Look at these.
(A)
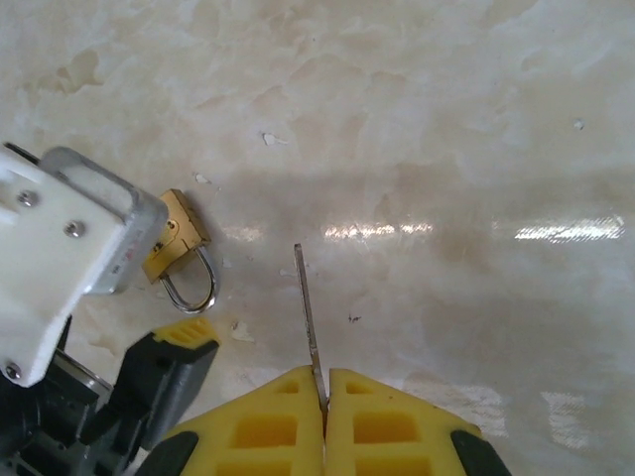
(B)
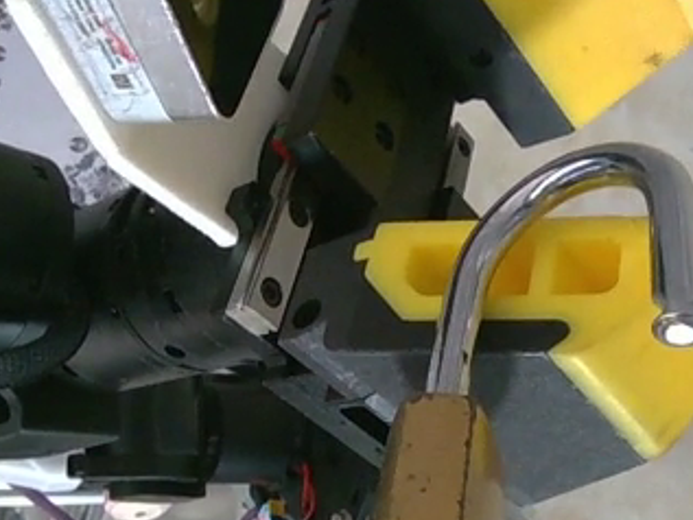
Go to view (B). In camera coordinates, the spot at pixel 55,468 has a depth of 442 millimeters.
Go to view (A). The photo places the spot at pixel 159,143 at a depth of 251 millimeters.
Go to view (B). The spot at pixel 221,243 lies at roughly 178 millimeters from the camera.
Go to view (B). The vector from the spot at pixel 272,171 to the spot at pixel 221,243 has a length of 19 millimeters.
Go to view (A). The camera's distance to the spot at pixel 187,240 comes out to 228 millimeters.
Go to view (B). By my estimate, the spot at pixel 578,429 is 132 millimeters from the camera.
